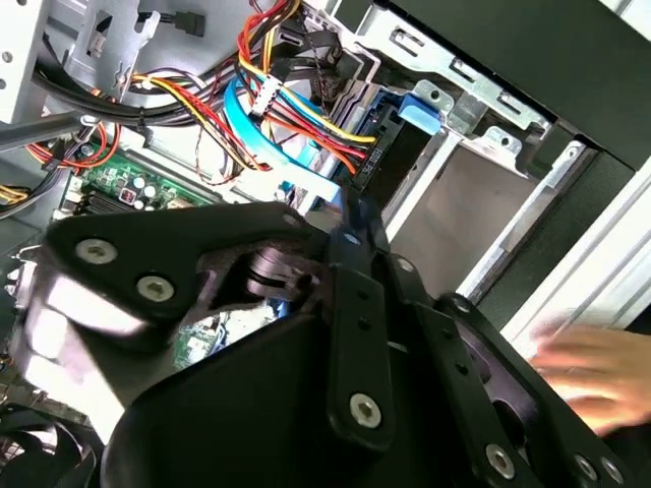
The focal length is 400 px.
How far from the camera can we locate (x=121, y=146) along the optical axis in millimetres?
302

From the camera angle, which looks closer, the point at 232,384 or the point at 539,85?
the point at 232,384

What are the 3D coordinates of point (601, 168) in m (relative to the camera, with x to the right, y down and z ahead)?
(0.108, -0.029, 0.154)

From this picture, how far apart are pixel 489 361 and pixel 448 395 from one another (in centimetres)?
3.6

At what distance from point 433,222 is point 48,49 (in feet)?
0.790

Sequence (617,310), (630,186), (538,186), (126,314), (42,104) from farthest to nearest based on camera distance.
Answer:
1. (617,310)
2. (630,186)
3. (42,104)
4. (538,186)
5. (126,314)

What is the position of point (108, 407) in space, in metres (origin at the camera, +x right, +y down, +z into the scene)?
(-0.036, 0.027, 0.066)

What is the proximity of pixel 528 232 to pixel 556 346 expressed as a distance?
0.268m

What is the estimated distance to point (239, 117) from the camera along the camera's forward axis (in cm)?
15.6

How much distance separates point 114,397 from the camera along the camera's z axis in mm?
65

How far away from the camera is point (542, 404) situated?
0.090 metres

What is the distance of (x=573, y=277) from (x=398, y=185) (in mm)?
293

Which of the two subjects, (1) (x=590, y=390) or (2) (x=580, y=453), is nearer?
(2) (x=580, y=453)

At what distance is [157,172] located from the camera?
1.014 ft

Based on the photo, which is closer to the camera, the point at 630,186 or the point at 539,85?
the point at 539,85

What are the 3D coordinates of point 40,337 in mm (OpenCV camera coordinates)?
(-52, 18, 74)

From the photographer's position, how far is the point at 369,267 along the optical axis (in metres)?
0.116

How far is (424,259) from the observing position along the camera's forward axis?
10.79 inches

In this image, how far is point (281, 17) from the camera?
0.173 meters

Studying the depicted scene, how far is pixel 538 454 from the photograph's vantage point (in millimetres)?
84

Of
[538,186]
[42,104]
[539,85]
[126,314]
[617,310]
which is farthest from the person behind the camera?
[617,310]

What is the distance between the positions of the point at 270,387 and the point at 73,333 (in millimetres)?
35

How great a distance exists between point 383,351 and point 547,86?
12.0 cm
